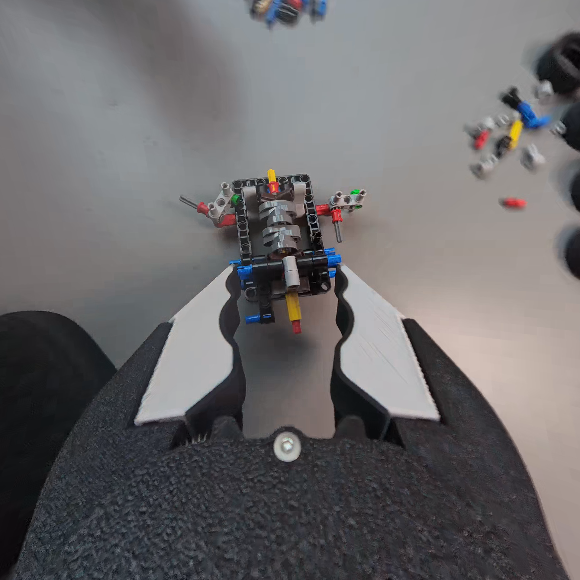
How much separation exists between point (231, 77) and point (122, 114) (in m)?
0.088

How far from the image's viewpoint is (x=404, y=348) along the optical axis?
80mm

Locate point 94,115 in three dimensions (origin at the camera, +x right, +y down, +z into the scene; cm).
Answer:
(-14.7, -13.1, 18.2)

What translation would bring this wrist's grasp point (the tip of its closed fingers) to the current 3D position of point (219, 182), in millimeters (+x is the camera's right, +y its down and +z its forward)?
(-53, -66, 29)

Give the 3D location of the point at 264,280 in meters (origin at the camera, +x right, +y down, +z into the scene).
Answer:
(-0.015, -0.006, 0.140)

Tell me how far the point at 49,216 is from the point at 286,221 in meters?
0.172

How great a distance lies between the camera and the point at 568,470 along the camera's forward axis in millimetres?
169

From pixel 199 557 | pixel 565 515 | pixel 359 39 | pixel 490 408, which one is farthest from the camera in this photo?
pixel 359 39

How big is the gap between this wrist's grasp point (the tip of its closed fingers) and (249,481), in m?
0.118

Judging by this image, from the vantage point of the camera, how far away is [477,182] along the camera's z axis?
0.191 metres

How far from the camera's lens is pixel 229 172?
0.183 meters

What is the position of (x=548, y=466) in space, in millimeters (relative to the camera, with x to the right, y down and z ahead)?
(179, 122, 169)

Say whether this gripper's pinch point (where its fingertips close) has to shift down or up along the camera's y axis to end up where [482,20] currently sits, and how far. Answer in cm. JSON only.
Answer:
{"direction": "up", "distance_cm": 21.6}

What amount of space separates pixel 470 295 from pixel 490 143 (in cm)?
12.5

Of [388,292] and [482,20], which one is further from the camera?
[482,20]

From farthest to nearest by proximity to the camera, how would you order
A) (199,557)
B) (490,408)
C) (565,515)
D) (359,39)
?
(359,39) > (565,515) > (490,408) > (199,557)

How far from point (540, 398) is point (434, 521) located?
0.678 ft

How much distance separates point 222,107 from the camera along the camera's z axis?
18.8 cm

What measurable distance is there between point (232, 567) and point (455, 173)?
24.7 cm

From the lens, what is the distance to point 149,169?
180 mm

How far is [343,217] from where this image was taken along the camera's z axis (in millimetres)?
183

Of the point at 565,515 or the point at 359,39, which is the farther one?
the point at 359,39

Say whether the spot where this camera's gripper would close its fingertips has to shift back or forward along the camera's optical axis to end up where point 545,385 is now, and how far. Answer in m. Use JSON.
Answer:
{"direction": "forward", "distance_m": 0.023}

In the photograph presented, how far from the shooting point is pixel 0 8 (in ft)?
0.615

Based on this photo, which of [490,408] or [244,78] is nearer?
[490,408]

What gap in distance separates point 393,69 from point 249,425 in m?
0.295

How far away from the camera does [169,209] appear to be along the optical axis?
17.7cm
